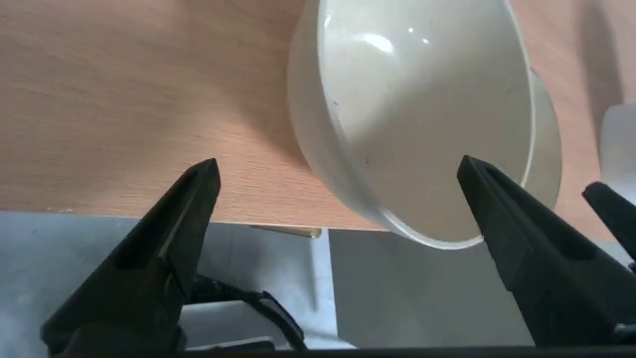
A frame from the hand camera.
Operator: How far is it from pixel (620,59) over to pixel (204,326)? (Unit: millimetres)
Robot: It's about 921 millimetres.
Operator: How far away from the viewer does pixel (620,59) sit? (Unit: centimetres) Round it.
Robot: It's 57 centimetres away.
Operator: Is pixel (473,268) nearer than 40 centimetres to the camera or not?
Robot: no
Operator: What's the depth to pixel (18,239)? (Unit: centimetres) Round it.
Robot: Estimated at 68 centimetres.
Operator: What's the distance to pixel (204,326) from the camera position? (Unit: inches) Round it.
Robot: It's 25 inches away.
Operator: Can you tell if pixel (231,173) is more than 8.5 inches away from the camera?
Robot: no
